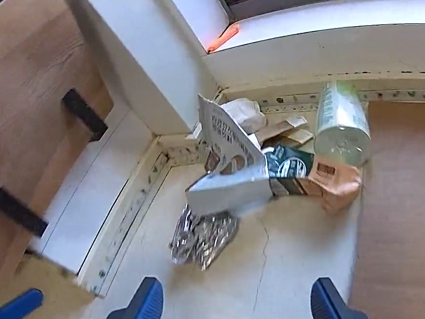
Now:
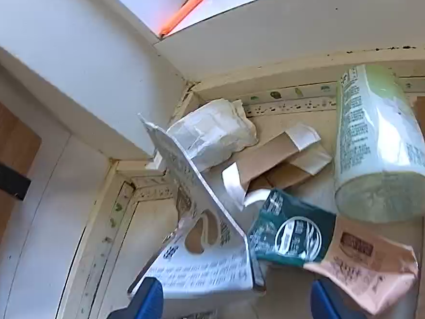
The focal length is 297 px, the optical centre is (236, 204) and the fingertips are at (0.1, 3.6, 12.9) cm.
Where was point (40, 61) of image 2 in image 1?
[134, 47]
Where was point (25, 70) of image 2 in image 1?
[119, 48]
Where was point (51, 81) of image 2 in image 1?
[136, 58]
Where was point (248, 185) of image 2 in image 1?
[262, 143]
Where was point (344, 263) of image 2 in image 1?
[318, 179]
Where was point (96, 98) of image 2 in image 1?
[161, 81]
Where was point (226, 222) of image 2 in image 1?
[253, 152]
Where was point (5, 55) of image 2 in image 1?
[108, 34]
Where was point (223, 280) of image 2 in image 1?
[250, 176]
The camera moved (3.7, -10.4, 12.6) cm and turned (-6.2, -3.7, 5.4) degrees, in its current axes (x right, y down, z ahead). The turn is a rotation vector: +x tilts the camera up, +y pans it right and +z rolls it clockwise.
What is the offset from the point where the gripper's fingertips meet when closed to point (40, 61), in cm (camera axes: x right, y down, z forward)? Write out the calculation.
Match in image 1: (134, 47)
Lens distortion: too large to triangulate
Estimated depth: about 19.4 cm
Right of the camera: about -17.0 cm
Down from the camera: about -12.4 cm
Offset = (right, down, depth) - fingertips = (-17.0, -12.4, 19.4) - (0.1, 3.6, 12.9) = (-17.1, -16.0, 6.5) cm
Between the fingers? no
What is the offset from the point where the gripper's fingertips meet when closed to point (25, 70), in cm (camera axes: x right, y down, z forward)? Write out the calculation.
Match in image 1: (119, 48)
Lens distortion: too large to triangulate
Estimated depth: about 19.1 cm
Right of the camera: about -18.5 cm
Down from the camera: about -11.7 cm
Offset = (right, down, depth) - fingertips = (-18.5, -11.7, 19.1) - (0.1, 3.6, 12.9) = (-18.6, -15.3, 6.2) cm
Between the fingers? no
